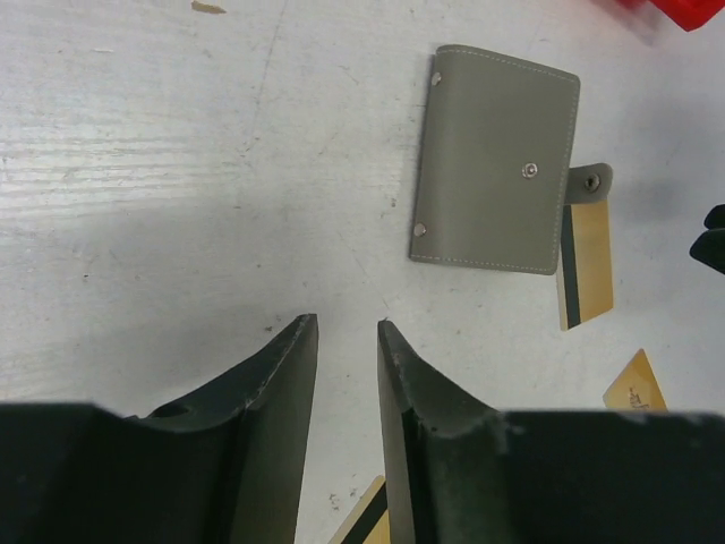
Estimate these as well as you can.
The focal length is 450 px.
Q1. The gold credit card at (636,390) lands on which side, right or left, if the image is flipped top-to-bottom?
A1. right

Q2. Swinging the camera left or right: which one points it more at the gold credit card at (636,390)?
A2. right

